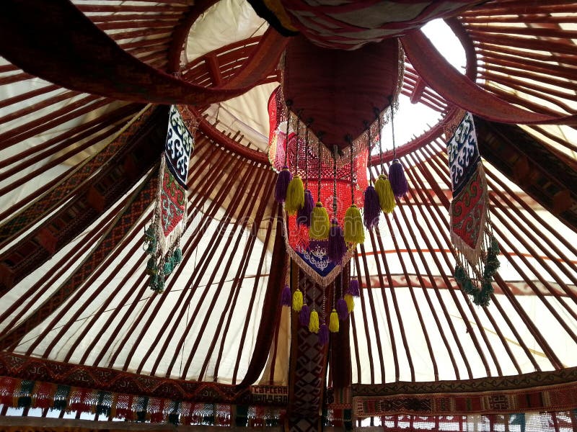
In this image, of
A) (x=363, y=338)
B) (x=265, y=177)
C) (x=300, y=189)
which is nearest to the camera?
(x=300, y=189)

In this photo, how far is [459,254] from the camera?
4.24 metres

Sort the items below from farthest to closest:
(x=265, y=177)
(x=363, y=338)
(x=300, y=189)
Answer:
(x=363, y=338), (x=265, y=177), (x=300, y=189)

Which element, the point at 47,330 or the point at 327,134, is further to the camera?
the point at 47,330

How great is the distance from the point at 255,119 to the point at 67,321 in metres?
2.72

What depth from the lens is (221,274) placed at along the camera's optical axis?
18.5 ft

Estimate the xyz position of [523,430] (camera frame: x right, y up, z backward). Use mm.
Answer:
(2309, -2111, -5203)

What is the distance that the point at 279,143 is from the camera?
13.2 ft

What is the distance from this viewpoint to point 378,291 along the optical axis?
6023mm

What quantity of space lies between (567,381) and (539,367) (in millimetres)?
379

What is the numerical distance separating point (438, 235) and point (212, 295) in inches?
99.2

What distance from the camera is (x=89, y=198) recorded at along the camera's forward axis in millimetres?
3439

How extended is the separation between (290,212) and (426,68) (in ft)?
3.42

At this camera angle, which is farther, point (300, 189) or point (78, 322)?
point (78, 322)

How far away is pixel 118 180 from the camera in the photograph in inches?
140

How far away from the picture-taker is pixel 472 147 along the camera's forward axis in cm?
353

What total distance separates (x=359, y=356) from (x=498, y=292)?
1789 millimetres

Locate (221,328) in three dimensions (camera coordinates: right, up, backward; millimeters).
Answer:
(-715, -1196, -5605)

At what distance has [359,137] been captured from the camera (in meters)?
3.03

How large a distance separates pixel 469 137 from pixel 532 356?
9.12 ft

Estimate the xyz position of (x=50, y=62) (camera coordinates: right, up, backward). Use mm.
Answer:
(-680, 440, -1513)

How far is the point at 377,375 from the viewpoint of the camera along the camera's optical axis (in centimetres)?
625

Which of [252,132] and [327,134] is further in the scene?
[252,132]
